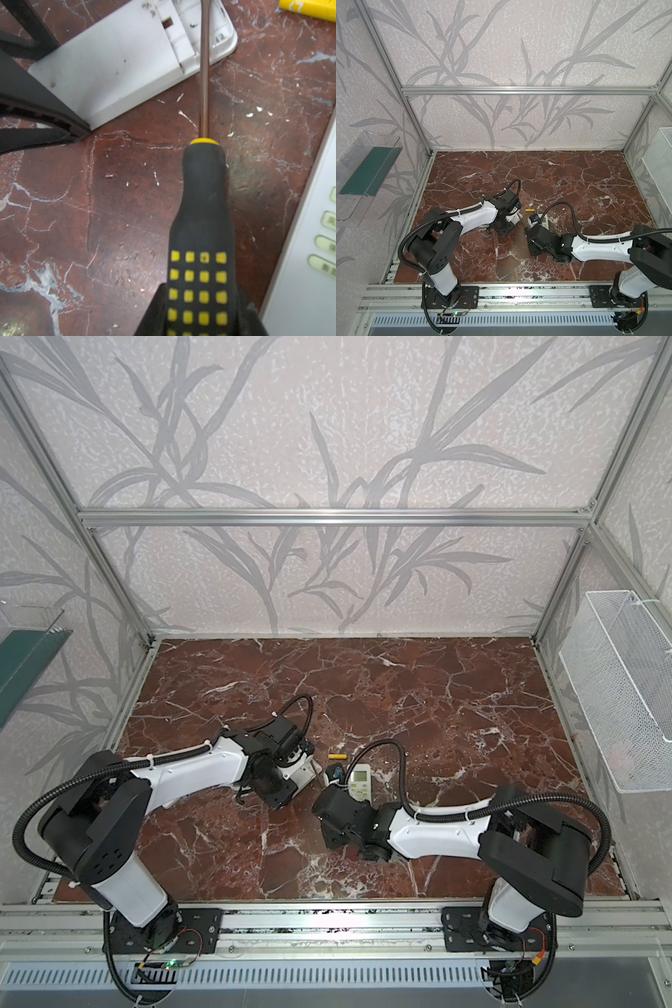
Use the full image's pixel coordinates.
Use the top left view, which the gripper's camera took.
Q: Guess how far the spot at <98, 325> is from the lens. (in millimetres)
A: 128
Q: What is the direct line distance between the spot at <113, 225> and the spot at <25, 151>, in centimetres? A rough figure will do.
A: 8
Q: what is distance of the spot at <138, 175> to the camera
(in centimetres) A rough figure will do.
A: 13
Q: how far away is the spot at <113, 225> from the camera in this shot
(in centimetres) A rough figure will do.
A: 13
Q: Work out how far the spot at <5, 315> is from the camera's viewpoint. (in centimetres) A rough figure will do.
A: 15
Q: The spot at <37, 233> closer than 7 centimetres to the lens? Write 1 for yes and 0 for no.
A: 0
